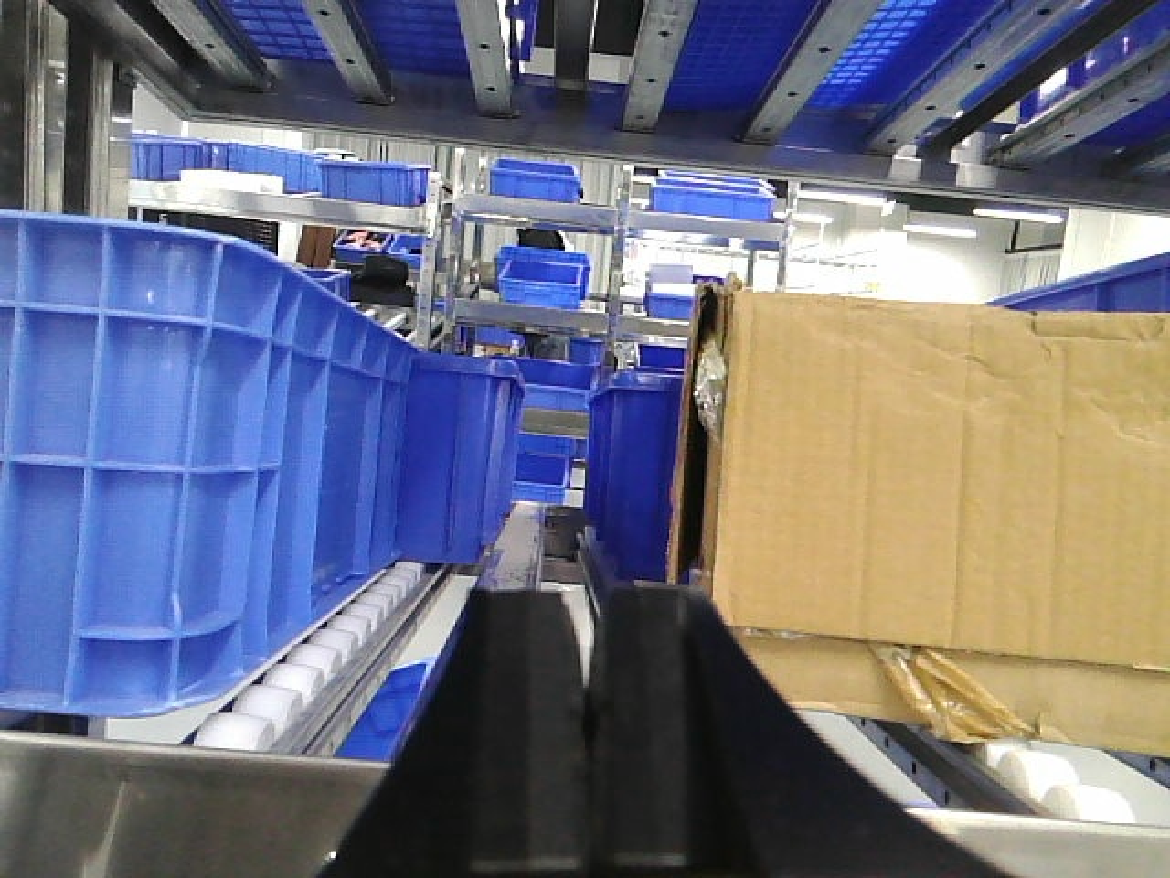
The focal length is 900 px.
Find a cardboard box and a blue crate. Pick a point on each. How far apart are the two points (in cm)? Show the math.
Cardboard box: at (933, 476), depth ≈ 40.8 cm
Blue crate: at (202, 514), depth ≈ 31.6 cm
Offset across the image ≈ 29.2 cm
Depth offset = 40.8 - 31.6 = 9.2 cm
Distance = √(offset across the image² + depth offset²) = √(29.2² + 9.2²) = 30.6 cm
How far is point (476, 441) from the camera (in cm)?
73.7
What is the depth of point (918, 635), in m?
0.400
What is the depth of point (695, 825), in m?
0.073
